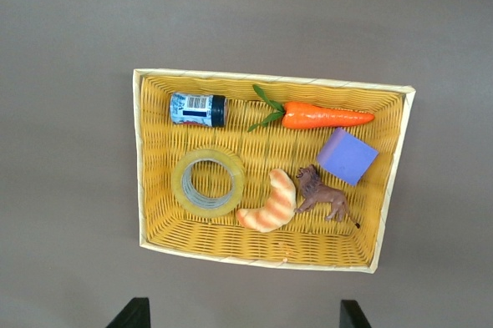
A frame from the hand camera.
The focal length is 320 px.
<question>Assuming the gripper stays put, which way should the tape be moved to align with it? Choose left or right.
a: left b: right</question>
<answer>b</answer>
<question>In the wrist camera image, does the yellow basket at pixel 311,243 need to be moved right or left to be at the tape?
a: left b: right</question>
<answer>a</answer>
